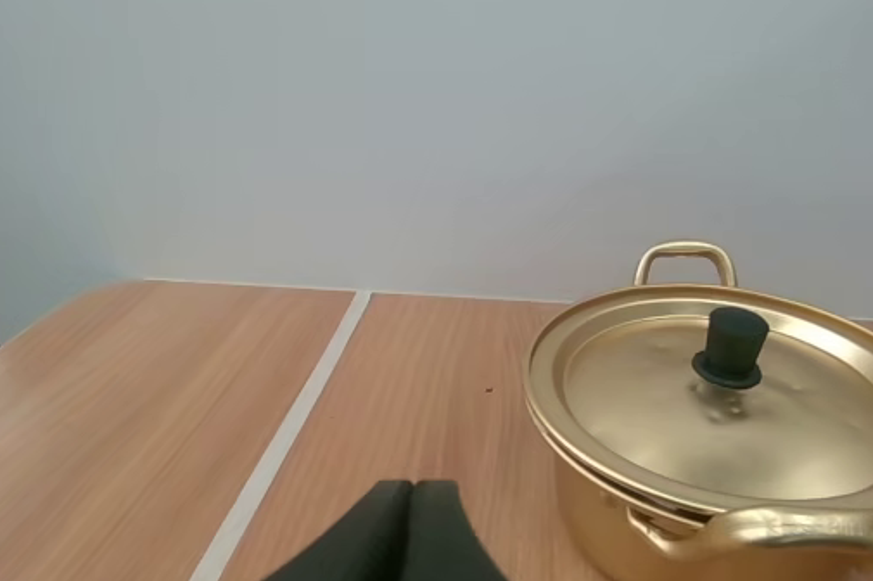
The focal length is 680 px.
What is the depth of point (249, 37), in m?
0.423
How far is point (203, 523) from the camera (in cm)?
30.4
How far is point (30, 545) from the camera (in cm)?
29.1
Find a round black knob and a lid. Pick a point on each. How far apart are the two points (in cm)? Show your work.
Round black knob: at (739, 332), depth ≈ 26.0 cm
Lid: at (707, 410), depth ≈ 25.7 cm
Offset in the image plane ≈ 3.3 cm
Depth offset = 26.0 − 25.7 = 0.3 cm
Distance = √(offset in the image plane² + depth offset²) = √(3.3² + 0.3²) = 3.3 cm
